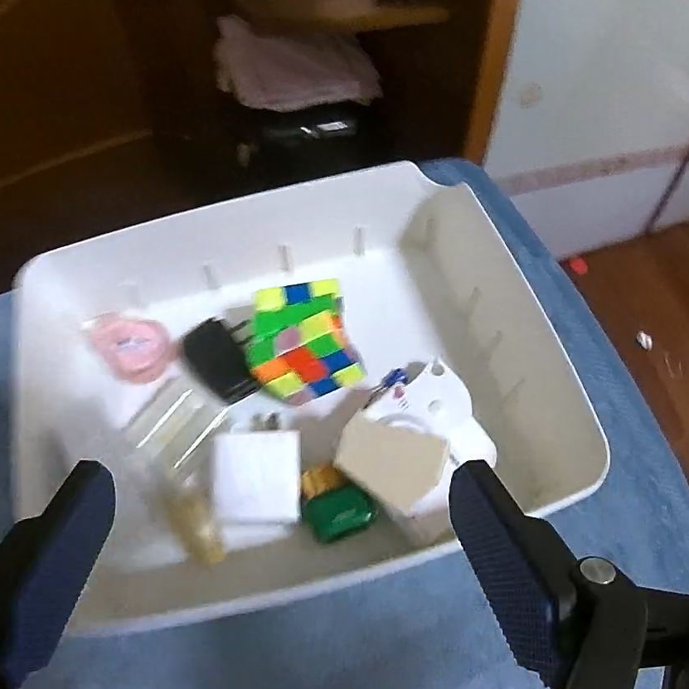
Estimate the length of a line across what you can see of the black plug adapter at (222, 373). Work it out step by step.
Physical size ≈ 6.0 cm
Edge pixels: (197, 325), (237, 401)
Size in the image = √((237 - 197)² + (401 - 325)²) = 86 px
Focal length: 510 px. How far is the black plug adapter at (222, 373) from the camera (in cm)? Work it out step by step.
Distance = focal length × physical size / size in the image = 510 × 6.0 / 86 = 35.6 cm
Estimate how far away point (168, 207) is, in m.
1.348
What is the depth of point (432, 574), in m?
0.274
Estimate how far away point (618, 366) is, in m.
0.327
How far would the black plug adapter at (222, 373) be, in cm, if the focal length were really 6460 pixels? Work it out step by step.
Distance = focal length × physical size / size in the image = 6460 × 6.0 / 86 = 450.7 cm
